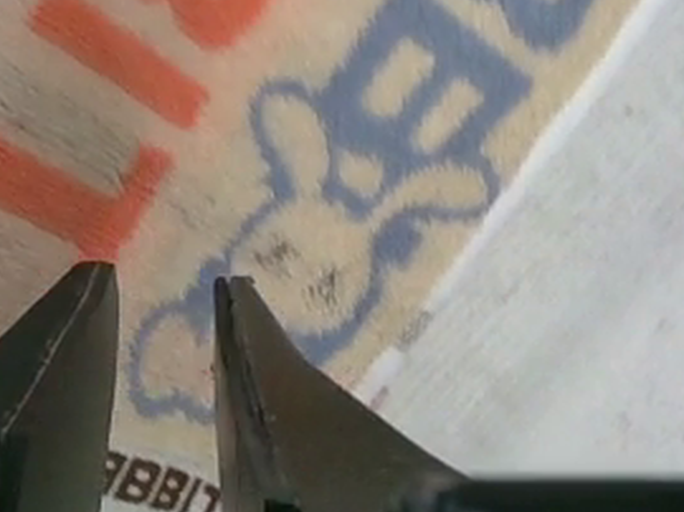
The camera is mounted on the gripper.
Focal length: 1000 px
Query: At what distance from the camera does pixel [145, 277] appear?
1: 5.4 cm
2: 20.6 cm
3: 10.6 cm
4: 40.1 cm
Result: 2
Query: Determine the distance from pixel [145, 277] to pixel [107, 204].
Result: 1.9 cm
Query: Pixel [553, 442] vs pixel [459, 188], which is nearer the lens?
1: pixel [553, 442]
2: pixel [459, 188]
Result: 2
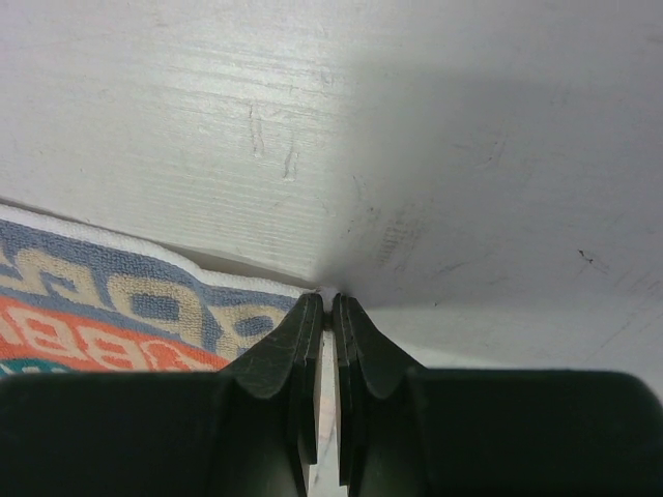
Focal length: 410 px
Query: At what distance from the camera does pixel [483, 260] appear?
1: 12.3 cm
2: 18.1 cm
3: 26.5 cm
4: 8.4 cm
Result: 1
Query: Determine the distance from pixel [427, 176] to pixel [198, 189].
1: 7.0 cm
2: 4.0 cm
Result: 1
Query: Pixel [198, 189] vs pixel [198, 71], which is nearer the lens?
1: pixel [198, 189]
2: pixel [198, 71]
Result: 2
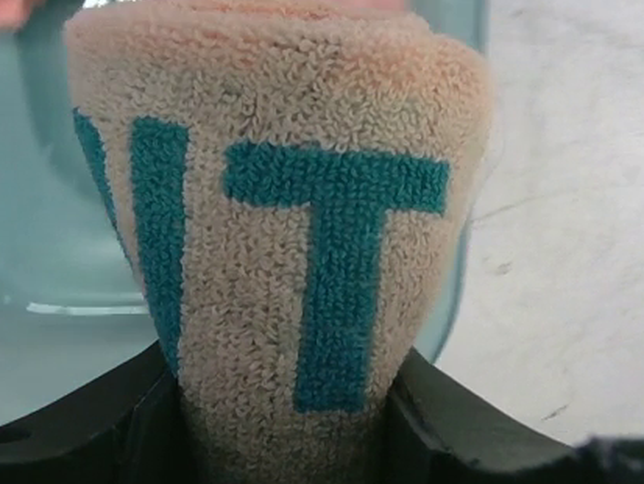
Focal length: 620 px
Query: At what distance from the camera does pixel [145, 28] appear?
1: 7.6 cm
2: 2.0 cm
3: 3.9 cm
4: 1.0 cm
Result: 1
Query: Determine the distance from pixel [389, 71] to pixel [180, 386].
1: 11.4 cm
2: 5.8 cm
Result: 2
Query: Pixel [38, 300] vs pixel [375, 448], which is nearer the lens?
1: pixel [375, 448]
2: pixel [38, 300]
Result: 1
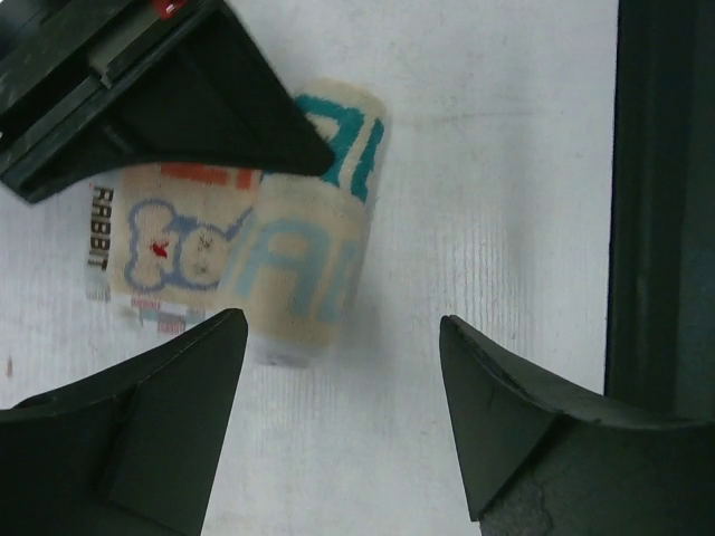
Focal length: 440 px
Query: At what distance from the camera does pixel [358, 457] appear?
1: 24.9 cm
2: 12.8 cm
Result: 1
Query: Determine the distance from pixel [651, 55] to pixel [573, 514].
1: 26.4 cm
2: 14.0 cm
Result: 1
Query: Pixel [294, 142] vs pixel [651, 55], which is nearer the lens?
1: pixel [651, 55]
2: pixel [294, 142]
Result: 2
